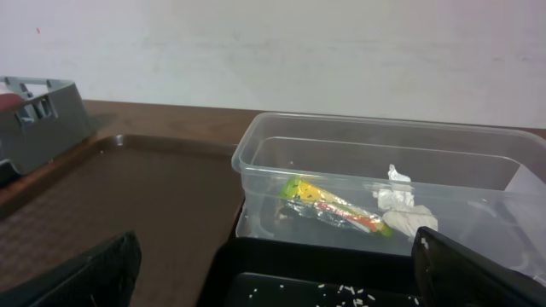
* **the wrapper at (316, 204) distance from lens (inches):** 11.1
